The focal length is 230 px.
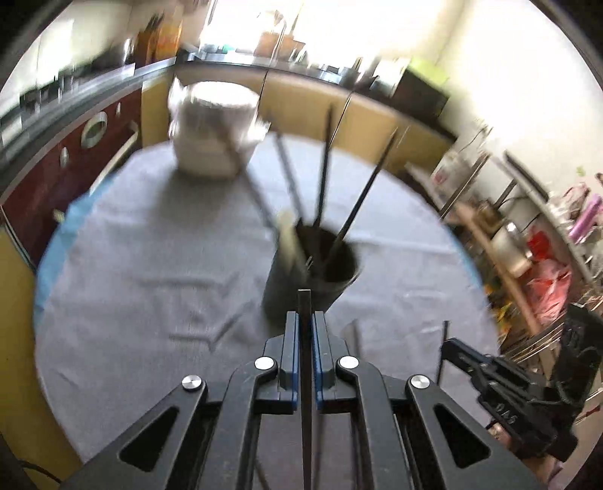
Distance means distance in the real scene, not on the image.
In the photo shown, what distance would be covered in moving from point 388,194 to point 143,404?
661mm

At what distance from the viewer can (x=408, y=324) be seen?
12.84 inches

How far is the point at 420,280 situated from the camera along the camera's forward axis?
399 mm

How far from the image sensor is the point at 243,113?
1.034ft

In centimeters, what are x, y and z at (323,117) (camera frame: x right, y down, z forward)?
(11.1, -71.7, 101.9)

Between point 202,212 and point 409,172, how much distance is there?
4.281 ft

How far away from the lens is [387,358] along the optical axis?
28.0 cm

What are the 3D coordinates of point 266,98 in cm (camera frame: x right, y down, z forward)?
(-16.2, -74.6, 88.7)

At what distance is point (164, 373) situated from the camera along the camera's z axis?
19.1 cm

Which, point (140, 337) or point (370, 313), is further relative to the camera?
point (370, 313)

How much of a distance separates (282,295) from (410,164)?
145.8 cm

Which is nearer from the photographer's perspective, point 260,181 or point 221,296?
point 221,296

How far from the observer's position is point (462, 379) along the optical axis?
284 mm

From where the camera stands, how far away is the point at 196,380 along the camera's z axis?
63mm

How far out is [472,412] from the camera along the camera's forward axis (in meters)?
0.244

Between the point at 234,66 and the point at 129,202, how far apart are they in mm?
852

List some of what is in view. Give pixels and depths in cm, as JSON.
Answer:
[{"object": "dark cup", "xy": [309, 279], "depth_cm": 20.4}]
